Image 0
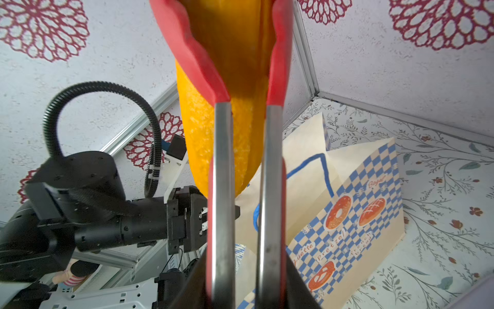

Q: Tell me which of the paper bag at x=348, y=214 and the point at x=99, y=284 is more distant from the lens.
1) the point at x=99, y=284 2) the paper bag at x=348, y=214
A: 1
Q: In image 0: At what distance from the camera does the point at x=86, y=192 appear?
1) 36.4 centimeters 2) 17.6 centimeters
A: 2
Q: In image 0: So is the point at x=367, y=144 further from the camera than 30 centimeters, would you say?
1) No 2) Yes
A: 1
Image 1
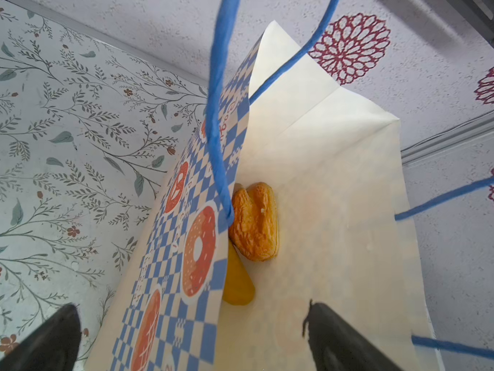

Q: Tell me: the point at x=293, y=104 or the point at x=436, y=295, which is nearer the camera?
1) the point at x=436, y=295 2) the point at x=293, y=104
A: 2
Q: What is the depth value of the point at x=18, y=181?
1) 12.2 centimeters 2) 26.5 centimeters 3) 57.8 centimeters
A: 2
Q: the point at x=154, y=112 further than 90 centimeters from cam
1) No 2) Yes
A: 1
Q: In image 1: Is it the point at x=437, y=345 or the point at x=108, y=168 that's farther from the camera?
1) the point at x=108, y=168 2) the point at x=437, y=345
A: 1
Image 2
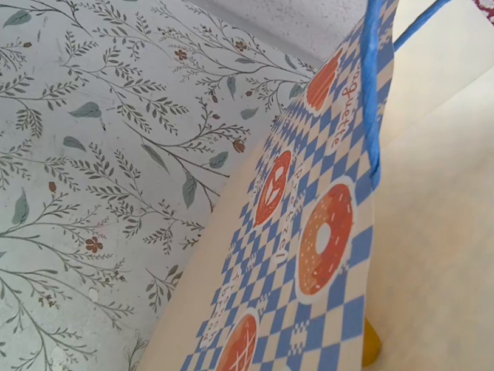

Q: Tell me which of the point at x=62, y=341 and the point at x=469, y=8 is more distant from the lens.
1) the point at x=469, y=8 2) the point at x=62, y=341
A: 2
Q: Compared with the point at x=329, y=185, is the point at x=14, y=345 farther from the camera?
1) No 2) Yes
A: 2
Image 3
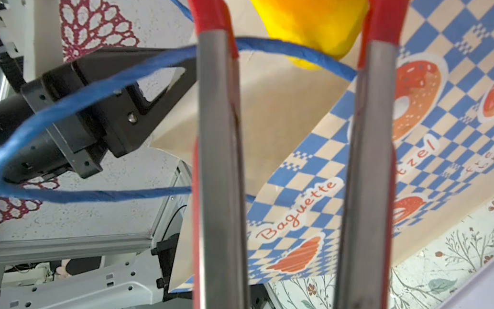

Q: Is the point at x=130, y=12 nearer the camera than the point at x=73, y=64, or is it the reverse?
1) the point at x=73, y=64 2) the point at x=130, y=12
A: 1
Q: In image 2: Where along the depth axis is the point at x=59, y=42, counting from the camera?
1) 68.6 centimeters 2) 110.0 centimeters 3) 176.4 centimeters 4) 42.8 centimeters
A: 4
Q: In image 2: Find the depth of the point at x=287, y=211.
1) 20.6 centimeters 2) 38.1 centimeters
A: 1
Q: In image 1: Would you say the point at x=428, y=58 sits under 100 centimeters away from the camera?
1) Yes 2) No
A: 1
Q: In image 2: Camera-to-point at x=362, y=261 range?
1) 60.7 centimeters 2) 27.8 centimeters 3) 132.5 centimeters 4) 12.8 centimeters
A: 4
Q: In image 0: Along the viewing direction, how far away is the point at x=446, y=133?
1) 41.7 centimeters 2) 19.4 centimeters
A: 1
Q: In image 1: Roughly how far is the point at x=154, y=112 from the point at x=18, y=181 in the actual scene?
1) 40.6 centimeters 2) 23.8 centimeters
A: 2
